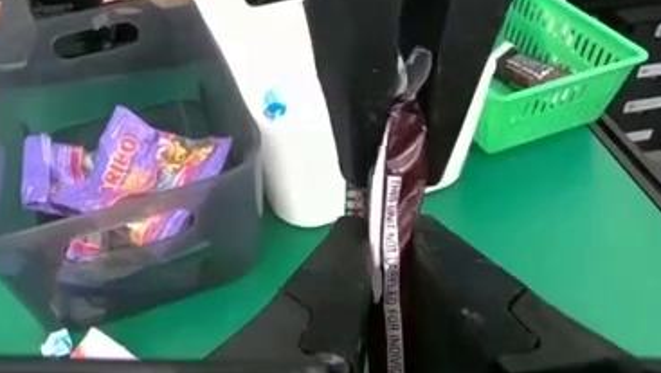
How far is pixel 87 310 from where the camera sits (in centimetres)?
28.5

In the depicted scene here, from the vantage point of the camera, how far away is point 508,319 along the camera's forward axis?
6.8cm

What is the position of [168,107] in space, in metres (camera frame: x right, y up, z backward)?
(-0.119, 0.058, -0.421)

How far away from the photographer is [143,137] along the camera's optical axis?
1.085ft

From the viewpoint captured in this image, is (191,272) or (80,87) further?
(80,87)

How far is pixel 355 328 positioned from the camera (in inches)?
2.61

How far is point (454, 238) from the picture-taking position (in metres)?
0.094

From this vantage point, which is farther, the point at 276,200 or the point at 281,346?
the point at 276,200

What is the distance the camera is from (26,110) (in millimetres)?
377

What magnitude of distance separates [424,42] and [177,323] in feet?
0.767

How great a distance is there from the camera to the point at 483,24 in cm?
10.2

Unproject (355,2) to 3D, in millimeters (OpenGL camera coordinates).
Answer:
(4, 30, -94)

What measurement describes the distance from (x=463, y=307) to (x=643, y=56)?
345 mm

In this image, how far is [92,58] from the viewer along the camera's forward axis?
0.393 m

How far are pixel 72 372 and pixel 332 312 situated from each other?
0.122 ft

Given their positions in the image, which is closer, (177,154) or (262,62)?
(177,154)

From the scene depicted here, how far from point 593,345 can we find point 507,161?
1.070ft

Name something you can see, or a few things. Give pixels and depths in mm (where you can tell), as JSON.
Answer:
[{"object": "dark brown wrapped candy", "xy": [395, 238], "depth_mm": 96}, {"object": "clear grey bin", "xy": [112, 175]}]
